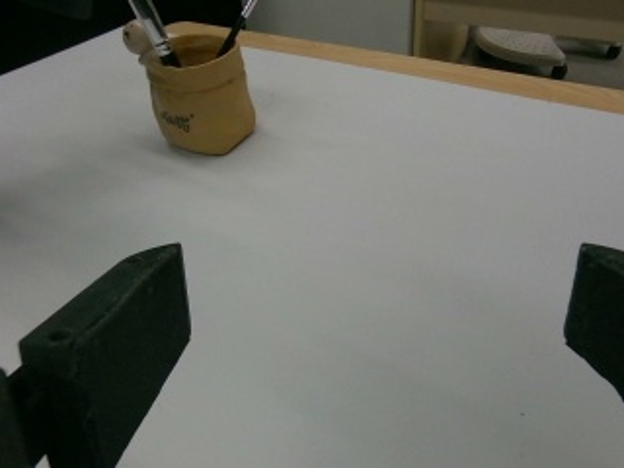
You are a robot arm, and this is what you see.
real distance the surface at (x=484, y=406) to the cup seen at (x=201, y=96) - 28 centimeters
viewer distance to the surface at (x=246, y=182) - 33 centimeters
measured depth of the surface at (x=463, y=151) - 33 centimeters
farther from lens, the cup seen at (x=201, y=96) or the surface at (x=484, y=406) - the cup seen at (x=201, y=96)
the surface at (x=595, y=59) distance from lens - 176 centimeters
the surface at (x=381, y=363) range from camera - 21 centimeters
